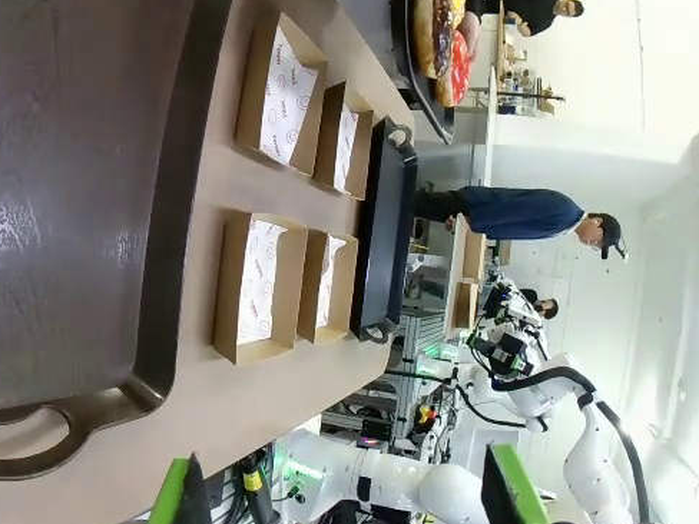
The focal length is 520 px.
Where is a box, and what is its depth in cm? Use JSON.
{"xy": [292, 239], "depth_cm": 58.6}
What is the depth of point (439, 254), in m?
2.964
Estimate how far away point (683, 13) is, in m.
3.286
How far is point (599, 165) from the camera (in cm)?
404.7
